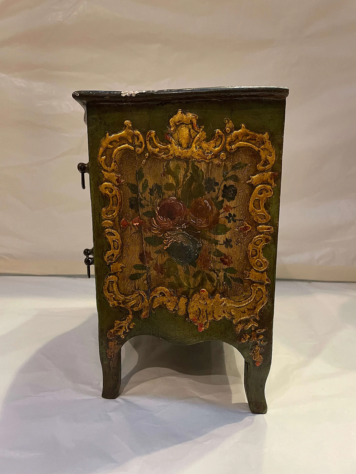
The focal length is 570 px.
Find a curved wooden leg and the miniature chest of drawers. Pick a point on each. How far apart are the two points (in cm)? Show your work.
Curved wooden leg: pixel (111, 370), depth ≈ 66.8 cm
Miniature chest of drawers: pixel (187, 220), depth ≈ 60.9 cm
Gap across the image ≈ 19.5 cm
Depth gap = 66.8 − 60.9 = 5.9 cm
Distance = √(gap across the image² + depth gap²) = √(19.5² + 5.9²) = 20.4 cm
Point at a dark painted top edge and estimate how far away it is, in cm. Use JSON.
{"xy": [180, 95], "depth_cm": 56.8}
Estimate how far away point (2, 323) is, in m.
0.868
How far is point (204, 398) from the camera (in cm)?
68.2
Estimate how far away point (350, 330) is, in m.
0.849
